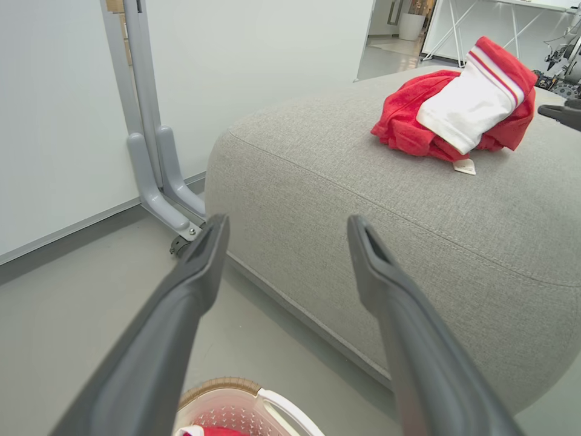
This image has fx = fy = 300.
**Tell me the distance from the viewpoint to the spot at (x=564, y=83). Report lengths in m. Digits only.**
2.207

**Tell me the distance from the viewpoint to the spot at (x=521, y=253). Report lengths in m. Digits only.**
0.291

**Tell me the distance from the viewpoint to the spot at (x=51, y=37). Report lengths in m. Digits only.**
0.437

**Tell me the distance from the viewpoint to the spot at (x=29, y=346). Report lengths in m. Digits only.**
0.471

